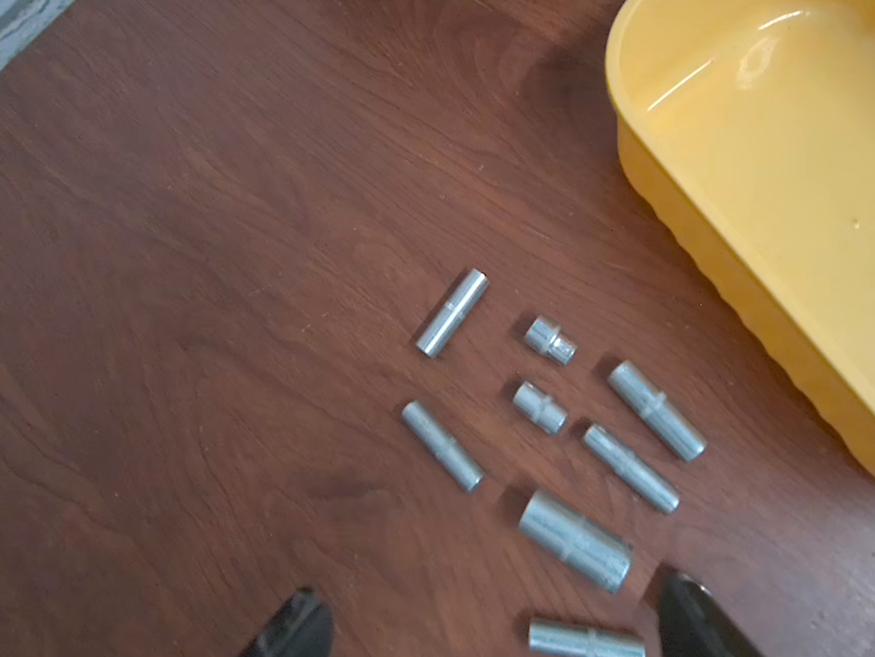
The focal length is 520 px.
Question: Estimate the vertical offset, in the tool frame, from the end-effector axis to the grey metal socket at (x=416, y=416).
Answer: Down 67 mm

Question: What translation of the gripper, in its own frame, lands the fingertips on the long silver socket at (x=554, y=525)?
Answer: Right 22 mm, then down 86 mm, then forward 90 mm

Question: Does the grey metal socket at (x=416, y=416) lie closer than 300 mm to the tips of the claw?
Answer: Yep

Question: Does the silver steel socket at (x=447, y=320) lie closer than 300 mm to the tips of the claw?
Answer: Yep

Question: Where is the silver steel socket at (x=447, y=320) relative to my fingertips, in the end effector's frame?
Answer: Left 27 mm, then down 35 mm, then forward 161 mm

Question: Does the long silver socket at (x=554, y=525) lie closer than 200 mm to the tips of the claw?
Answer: Yep

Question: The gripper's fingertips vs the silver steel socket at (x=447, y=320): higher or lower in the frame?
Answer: Lower

